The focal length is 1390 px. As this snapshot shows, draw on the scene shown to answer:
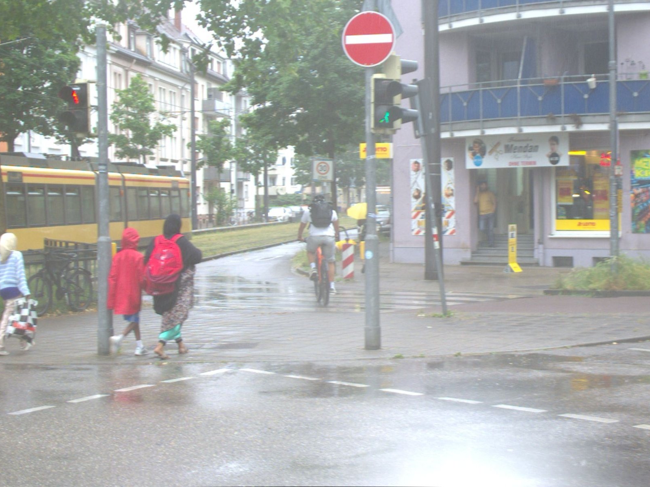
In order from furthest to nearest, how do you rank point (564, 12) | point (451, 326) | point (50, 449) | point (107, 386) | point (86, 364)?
point (564, 12) → point (451, 326) → point (86, 364) → point (107, 386) → point (50, 449)

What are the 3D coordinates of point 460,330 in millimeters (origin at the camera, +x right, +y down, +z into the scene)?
(1663, 1062, 17069)

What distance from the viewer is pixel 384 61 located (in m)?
15.1

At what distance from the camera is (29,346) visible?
51.8 ft

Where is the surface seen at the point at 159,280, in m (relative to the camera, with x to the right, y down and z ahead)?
(-1.73, 0.39, 14.55)

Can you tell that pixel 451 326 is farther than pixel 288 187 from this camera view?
Yes

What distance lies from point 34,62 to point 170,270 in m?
39.8

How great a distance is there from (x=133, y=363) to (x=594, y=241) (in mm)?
21337

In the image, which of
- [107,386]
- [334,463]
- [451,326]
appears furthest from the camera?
[451,326]

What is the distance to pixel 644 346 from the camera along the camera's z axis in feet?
25.2

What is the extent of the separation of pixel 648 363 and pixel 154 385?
225 inches

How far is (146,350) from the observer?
15858 millimetres

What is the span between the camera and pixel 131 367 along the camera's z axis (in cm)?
1446

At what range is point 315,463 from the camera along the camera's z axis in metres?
8.35

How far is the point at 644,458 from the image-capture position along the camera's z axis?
773 centimetres

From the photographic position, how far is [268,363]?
1442 centimetres

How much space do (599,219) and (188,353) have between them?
20612 mm

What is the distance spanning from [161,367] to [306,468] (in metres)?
6.52

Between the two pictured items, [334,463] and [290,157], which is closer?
[334,463]

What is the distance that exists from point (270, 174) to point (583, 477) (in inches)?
311

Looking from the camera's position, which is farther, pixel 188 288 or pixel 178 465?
pixel 188 288

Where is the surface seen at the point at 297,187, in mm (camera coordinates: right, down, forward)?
(-297, -606, 15145)

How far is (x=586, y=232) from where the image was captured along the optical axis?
34272 mm
